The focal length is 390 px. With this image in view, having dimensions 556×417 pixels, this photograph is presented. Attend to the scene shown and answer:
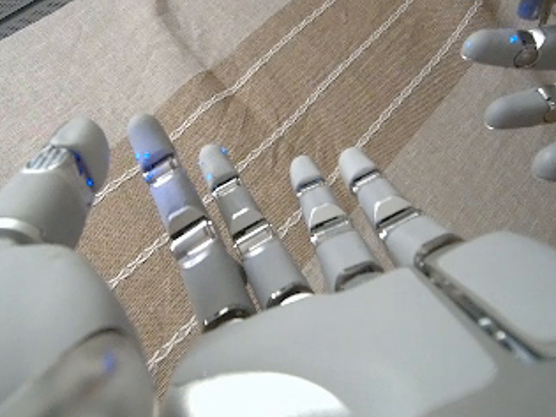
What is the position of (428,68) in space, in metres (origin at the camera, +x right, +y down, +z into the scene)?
(0.260, -0.228, 0.711)

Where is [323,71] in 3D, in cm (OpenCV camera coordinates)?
(7.6, -21.7, 67.9)

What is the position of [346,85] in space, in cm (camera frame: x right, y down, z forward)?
(11.4, -19.3, 67.4)

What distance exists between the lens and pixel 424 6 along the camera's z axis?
2.500 feet

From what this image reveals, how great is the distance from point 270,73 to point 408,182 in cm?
27.8

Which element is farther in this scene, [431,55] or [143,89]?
[431,55]

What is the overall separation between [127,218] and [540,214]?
0.614 metres

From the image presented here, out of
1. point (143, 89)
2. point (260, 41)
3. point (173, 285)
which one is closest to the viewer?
point (173, 285)

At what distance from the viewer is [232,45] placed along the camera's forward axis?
678 mm

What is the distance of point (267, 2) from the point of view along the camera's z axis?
2.372 feet

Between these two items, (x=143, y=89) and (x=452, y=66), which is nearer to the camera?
(x=143, y=89)

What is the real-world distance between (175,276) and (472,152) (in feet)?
1.629

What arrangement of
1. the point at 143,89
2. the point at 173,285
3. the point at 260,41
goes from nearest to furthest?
the point at 173,285
the point at 143,89
the point at 260,41

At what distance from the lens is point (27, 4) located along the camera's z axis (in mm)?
1276

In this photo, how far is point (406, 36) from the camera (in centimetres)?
73.0

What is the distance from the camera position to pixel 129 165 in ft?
1.863

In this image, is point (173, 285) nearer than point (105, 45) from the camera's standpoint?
Yes

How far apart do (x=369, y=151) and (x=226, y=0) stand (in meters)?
0.370

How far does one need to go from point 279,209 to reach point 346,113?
20.1 cm

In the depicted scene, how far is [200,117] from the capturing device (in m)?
0.604

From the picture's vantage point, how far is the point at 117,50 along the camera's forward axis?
637 millimetres

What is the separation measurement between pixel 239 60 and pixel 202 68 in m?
0.066

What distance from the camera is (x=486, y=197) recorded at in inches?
24.90
